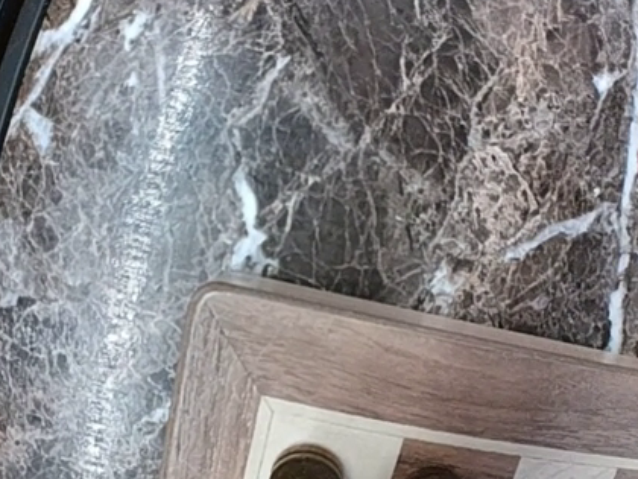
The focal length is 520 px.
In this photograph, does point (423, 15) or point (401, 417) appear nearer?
point (401, 417)

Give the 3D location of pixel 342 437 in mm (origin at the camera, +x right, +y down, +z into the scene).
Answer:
(6, 44, 112)

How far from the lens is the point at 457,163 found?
140 mm

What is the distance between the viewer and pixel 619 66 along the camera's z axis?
0.460 feet

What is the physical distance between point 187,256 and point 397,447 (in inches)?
2.95

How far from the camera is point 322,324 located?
0.111m

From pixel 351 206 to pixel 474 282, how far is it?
4.0 cm

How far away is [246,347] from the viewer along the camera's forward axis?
11.1 cm

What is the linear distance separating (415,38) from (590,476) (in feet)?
0.419

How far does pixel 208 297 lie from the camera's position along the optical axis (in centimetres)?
11.1

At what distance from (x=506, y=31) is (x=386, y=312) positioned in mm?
90

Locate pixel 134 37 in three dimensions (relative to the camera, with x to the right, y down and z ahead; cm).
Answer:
(-5.3, -6.0, 13.9)

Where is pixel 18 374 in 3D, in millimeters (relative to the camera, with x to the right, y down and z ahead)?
(-94, 41, 140)

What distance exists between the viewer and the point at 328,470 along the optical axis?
10.8 centimetres

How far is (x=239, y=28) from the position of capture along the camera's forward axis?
0.139 meters

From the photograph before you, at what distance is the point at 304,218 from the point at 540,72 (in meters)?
0.082

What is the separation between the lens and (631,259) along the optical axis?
0.141 m

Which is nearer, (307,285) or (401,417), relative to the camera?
(401,417)

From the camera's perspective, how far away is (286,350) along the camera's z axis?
111mm

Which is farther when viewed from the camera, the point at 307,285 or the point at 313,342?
the point at 307,285
